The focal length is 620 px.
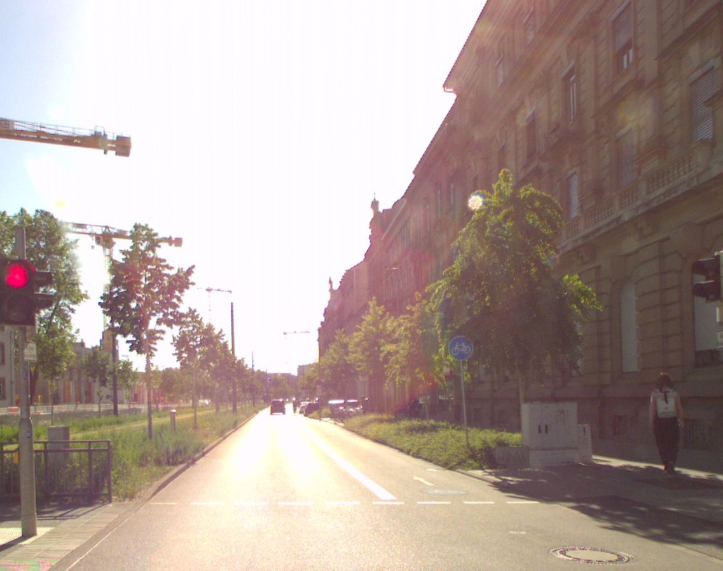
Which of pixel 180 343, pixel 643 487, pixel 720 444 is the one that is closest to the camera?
pixel 643 487

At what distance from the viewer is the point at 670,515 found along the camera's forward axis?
828 centimetres

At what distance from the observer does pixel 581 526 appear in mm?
7678

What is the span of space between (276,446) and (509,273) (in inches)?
376

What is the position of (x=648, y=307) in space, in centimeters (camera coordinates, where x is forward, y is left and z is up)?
(1884, -780, -78)

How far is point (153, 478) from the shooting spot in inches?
420

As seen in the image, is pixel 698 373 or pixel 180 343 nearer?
pixel 698 373

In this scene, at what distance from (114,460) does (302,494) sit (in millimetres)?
3389

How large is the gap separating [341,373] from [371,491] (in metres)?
43.4

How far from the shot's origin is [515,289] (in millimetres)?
16203

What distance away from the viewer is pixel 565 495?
1008 cm

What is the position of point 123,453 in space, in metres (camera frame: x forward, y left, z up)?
(12.14, 5.09, -3.47)

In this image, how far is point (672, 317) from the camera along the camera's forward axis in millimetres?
18022

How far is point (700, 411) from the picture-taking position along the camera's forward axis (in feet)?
53.6

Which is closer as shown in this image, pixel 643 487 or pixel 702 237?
pixel 643 487

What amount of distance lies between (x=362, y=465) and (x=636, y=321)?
9.98 metres

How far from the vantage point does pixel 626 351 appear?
20569 mm

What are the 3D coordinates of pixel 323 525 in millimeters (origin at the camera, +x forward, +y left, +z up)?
(7275, 472, -2920)

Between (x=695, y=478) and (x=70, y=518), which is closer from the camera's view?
(x=70, y=518)

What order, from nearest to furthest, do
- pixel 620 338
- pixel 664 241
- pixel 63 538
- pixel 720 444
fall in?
pixel 63 538, pixel 720 444, pixel 664 241, pixel 620 338

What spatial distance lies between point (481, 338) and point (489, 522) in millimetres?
8150

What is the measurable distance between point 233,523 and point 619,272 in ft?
52.9

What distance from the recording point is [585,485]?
35.9 feet
